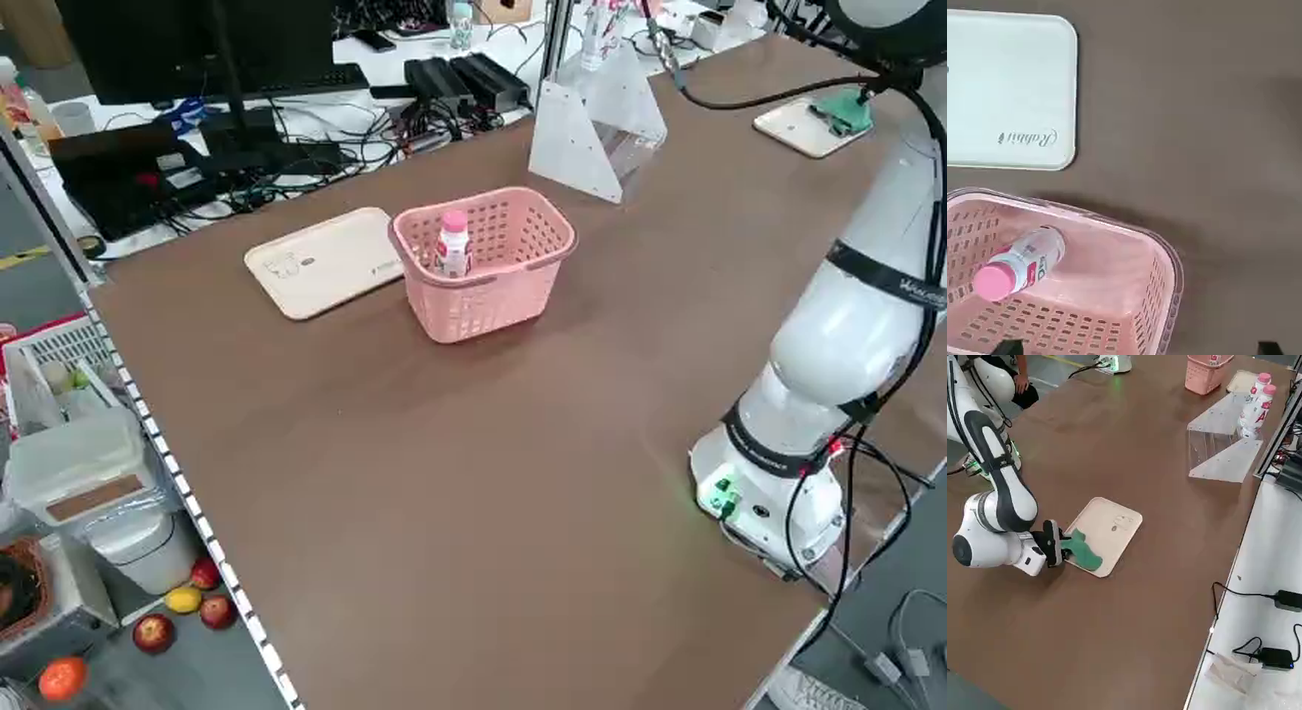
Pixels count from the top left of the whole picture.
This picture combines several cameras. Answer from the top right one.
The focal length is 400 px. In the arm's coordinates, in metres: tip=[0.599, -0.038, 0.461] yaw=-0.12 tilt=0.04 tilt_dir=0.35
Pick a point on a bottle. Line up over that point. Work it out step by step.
Bottle: pixel (1020, 265)
Where the gripper would land: (1151, 235)
Offset right in the picture ≈ -0.144 m
Offset up in the picture ≈ -0.031 m
Picture right, in the arm's axes = (cos(yaw), sin(yaw)) = (cos(-0.12), sin(-0.12)) = (0.993, -0.120)
Picture up, in the arm's axes = (-sin(yaw), cos(yaw)) = (0.120, 0.993)
Move = offset right · picture right + offset up · picture up = -0.144 · (0.993, -0.120) + (-0.031) · (0.120, 0.993) = (-0.147, -0.014) m
Target = tip + move = (0.599, -0.038) + (-0.147, -0.014) = (0.452, -0.052) m
Distance to move = √((-0.147)² + (-0.014)²) = 0.148 m
Lined up to begin with (within 0.02 m)? 0.148 ≥ 0.02, so no
